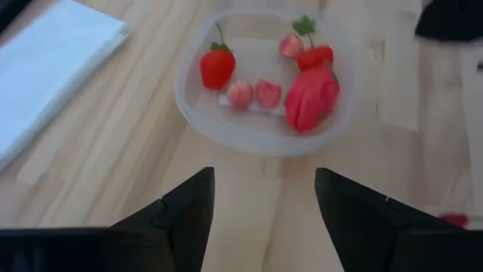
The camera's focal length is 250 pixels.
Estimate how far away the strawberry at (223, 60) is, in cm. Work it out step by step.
True size ~ 3.2 cm
Endpoints: (206, 53), (235, 66)
Size in pixels = sqrt((235 - 206)**2 + (66 - 53)**2) = 32 px
Distance = focal length * true size / size in pixels = 250 * 3.2 / 32 = 25.0 cm
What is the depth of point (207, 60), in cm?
25.4
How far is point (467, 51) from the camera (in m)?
0.309
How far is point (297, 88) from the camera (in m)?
0.231
